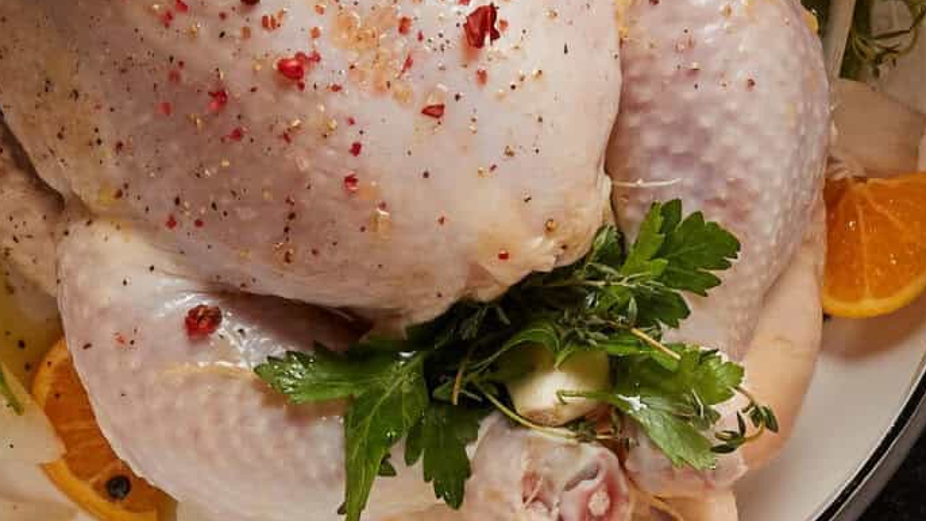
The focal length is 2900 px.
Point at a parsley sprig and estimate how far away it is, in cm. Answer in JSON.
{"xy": [527, 338], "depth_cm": 58.2}
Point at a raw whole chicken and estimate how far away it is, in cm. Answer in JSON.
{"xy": [378, 80], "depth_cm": 55.6}
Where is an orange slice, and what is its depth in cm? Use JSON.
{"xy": [92, 452], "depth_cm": 65.2}
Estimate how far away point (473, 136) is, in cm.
55.8
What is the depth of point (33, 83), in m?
0.589
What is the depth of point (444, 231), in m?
0.564
